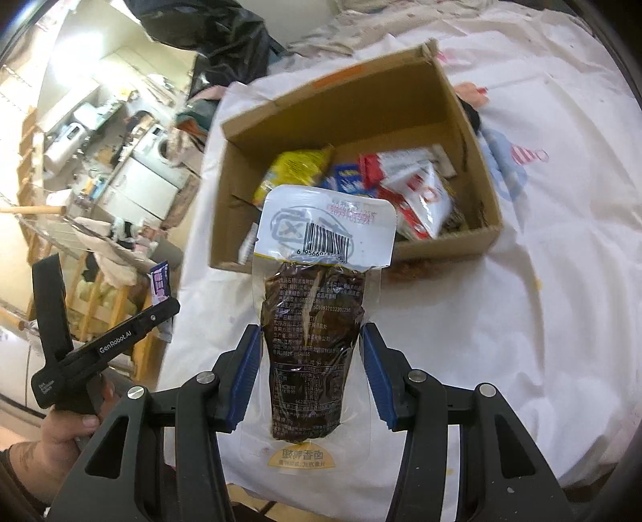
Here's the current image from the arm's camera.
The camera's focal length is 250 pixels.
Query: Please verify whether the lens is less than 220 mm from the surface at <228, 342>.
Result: No
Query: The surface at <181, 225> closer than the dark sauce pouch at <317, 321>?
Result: No
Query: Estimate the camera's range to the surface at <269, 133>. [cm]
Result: 28.8 cm
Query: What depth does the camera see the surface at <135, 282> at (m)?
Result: 1.280 m
